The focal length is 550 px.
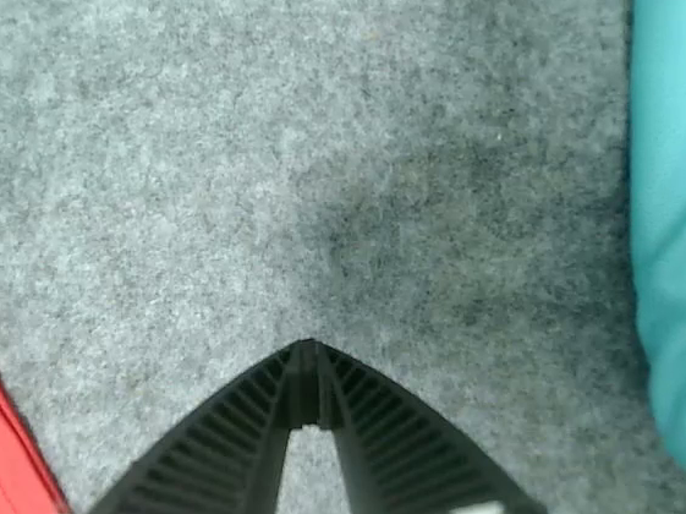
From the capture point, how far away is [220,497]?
3.13 inches

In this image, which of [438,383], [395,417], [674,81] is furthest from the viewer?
[438,383]

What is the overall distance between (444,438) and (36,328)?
0.389 feet

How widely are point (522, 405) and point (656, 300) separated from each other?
0.042m

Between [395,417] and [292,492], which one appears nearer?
[395,417]

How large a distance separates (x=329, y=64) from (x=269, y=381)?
81 millimetres

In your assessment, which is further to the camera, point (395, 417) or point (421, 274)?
point (421, 274)

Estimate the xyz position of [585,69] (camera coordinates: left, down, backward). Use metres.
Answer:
(-0.061, -0.047, -0.138)

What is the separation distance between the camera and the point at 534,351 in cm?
14.3

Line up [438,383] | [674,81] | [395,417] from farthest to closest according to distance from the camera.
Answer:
[438,383] > [674,81] > [395,417]

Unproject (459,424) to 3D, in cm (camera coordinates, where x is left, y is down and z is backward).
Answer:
(-3.1, 4.4, -14.6)

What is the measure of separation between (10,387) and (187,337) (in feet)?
0.170

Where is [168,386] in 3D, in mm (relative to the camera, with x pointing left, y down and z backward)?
(47, 35, -150)

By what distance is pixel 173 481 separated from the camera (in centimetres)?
8.1

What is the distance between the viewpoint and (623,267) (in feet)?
0.462

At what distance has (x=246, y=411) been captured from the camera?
0.101m

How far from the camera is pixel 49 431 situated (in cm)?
15.3

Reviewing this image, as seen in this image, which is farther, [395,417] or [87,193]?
[87,193]

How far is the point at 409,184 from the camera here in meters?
0.143

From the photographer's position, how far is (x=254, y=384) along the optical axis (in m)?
0.109

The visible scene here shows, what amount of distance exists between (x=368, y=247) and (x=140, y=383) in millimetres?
72

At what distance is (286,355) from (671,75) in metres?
0.107

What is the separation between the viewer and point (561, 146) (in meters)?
0.140
